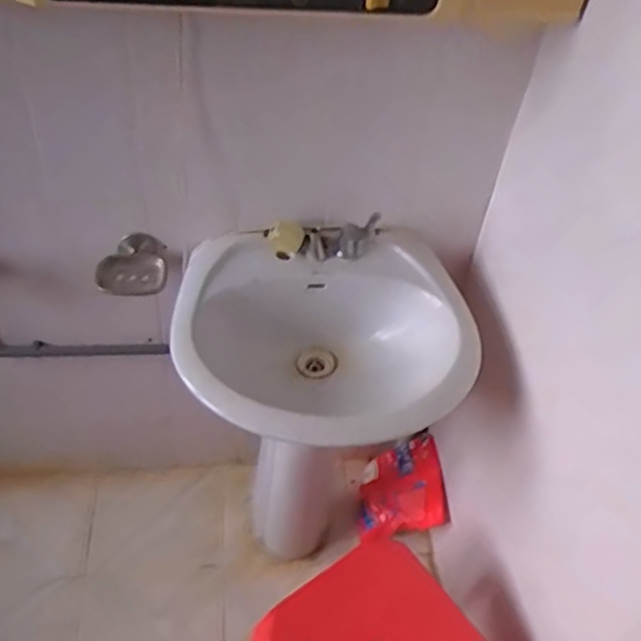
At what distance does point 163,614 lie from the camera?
144.8 centimetres

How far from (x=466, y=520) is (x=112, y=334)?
0.823 metres

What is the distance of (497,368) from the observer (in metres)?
1.299

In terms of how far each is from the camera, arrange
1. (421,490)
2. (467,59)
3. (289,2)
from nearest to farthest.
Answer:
1. (289,2)
2. (467,59)
3. (421,490)

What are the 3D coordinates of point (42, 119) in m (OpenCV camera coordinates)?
(-0.432, -0.313, 1.021)

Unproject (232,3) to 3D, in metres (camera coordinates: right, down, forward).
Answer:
(-0.106, -0.382, 0.792)

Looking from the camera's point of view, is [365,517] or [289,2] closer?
[289,2]

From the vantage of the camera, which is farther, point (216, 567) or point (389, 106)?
point (216, 567)

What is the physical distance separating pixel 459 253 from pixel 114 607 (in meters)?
1.059

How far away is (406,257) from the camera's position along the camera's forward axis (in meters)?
1.141

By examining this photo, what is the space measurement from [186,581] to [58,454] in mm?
462

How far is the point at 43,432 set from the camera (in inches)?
63.01

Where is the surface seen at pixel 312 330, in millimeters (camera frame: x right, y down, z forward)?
(-14, 18, 1154)

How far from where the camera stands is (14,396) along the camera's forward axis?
60.31 inches

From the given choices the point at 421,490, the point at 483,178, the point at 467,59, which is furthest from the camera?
the point at 421,490

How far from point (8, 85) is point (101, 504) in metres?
1.017

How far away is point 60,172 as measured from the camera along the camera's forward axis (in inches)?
43.87

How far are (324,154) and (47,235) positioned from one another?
0.525 meters

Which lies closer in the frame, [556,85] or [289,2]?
[289,2]

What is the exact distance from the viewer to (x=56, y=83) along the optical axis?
0.960 metres

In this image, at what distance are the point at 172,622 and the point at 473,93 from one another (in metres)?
1.231

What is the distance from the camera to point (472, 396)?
1.358 m

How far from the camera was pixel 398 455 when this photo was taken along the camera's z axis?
1.594 metres
